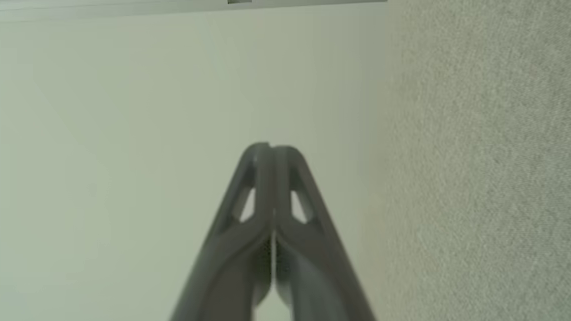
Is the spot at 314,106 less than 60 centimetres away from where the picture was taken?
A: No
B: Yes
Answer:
A: No
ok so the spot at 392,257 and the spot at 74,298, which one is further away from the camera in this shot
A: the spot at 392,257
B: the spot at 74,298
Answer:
B: the spot at 74,298
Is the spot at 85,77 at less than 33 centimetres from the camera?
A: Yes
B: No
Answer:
B: No
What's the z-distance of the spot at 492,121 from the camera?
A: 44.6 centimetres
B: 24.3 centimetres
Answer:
B: 24.3 centimetres
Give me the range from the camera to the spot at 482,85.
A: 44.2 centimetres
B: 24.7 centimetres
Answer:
B: 24.7 centimetres
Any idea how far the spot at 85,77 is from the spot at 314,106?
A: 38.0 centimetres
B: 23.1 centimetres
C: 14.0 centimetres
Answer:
A: 38.0 centimetres
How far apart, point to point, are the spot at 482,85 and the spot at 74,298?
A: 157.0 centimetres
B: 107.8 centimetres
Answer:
B: 107.8 centimetres
